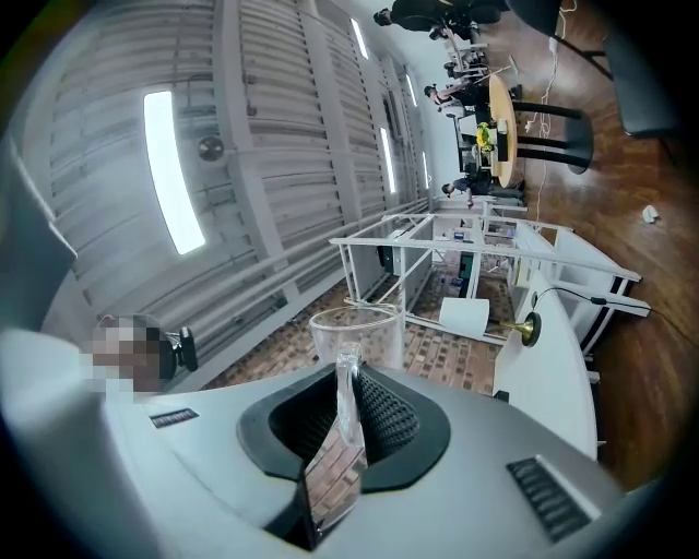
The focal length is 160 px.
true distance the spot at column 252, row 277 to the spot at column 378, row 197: 368 cm
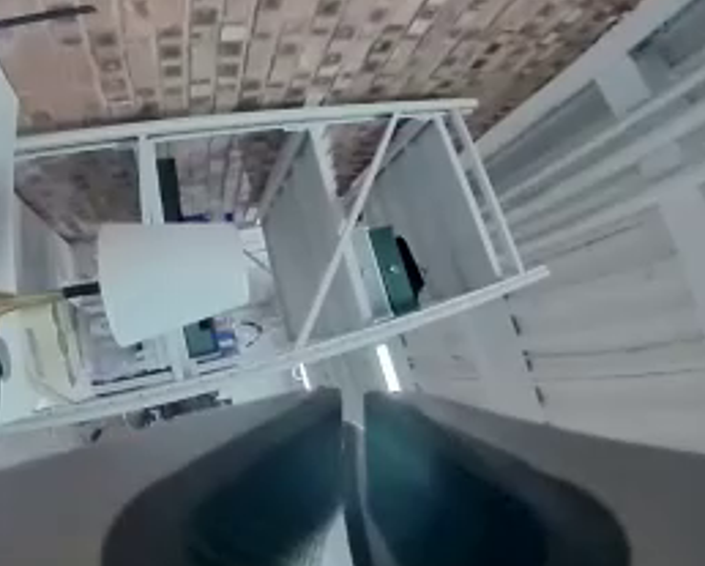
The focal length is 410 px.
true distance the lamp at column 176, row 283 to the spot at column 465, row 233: 111 cm
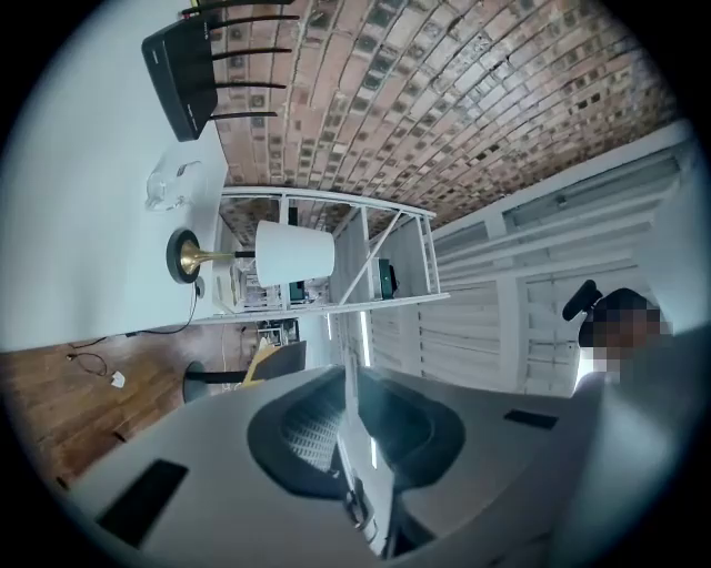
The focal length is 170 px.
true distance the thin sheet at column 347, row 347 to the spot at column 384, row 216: 464 cm
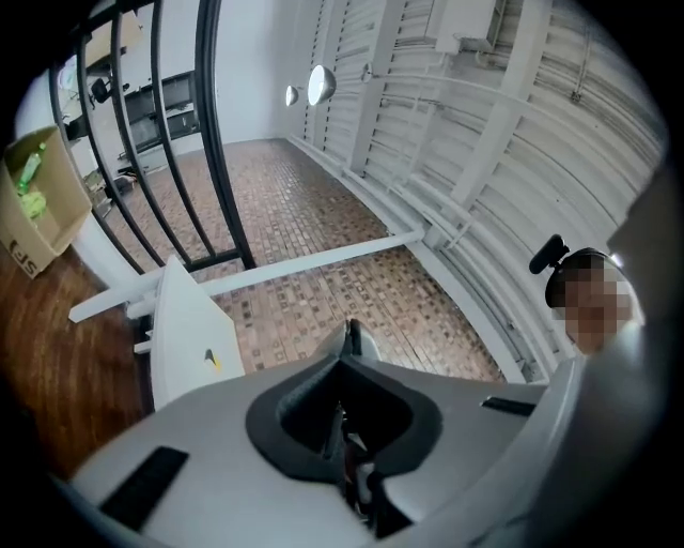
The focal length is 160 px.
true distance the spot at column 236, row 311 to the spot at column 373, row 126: 357 cm
